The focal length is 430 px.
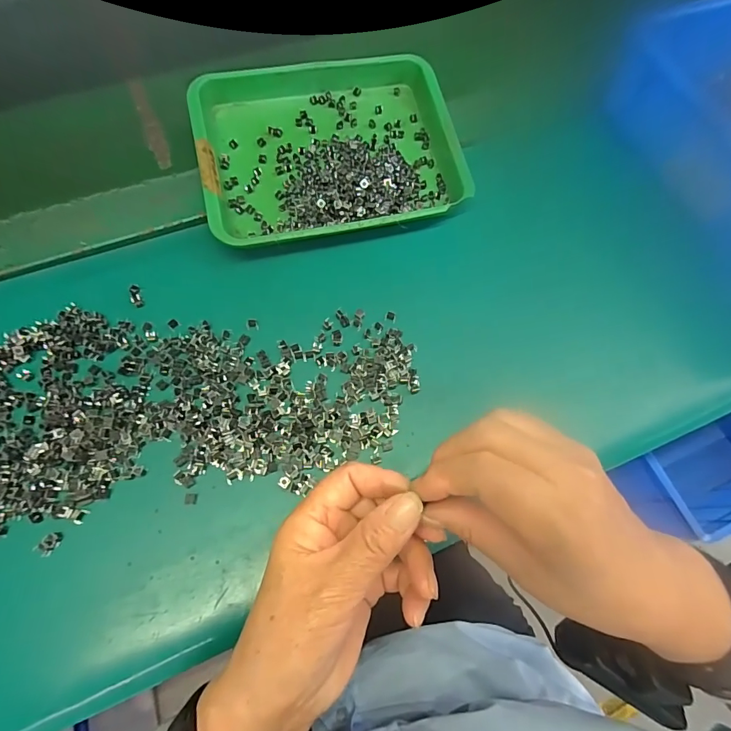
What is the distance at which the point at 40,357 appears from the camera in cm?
30.3

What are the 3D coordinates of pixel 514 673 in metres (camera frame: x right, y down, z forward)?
(0.121, 0.250, 0.348)

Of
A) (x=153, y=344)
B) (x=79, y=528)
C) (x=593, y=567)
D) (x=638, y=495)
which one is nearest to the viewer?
(x=593, y=567)

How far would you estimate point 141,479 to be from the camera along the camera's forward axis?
0.910ft

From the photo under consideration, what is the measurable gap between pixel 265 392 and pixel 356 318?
0.287ft

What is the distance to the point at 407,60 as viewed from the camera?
392mm

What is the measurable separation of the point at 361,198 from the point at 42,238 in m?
0.259

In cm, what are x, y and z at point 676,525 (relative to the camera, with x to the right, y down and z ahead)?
(58.8, 30.1, 81.0)

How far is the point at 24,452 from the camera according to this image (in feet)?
0.902

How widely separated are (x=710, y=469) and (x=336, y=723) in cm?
122.0

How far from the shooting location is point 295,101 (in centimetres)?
38.9

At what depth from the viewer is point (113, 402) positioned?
0.289 metres

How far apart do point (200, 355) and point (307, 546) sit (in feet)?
0.540

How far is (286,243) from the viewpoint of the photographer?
0.336m

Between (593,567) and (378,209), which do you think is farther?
(378,209)

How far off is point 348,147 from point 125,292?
0.723 ft

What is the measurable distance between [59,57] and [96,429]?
0.860 meters

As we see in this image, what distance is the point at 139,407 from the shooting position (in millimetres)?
291

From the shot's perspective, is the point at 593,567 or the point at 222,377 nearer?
the point at 593,567

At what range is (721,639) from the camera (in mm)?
194

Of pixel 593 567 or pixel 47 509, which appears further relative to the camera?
pixel 47 509

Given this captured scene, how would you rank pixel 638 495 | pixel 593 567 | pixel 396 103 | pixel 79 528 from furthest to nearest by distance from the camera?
pixel 638 495 → pixel 396 103 → pixel 79 528 → pixel 593 567

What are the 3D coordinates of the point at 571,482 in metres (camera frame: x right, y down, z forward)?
(0.087, 0.049, 0.181)
